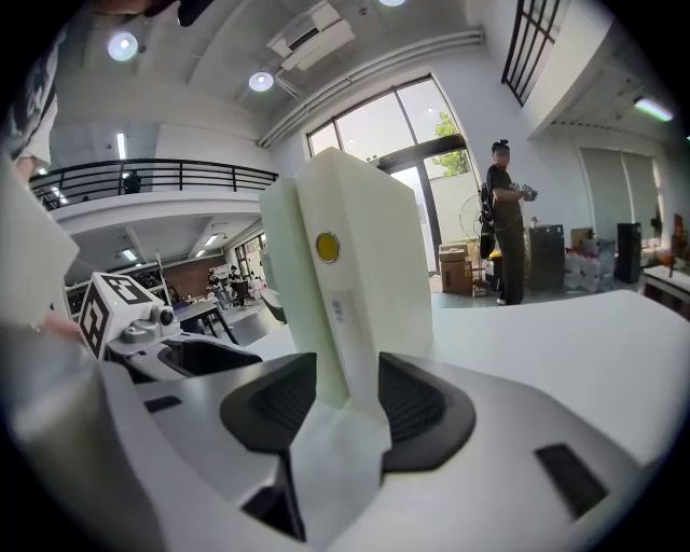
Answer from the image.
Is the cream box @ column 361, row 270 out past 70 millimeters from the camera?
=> yes
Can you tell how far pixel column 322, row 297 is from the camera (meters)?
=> About 0.174 meters from the camera.
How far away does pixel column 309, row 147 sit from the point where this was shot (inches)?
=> 149.5 inches from the camera.
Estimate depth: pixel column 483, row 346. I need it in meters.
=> 0.247 meters from the camera.
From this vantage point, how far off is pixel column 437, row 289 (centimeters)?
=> It's about 248.7 centimeters away.
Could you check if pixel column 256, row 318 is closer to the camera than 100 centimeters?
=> no
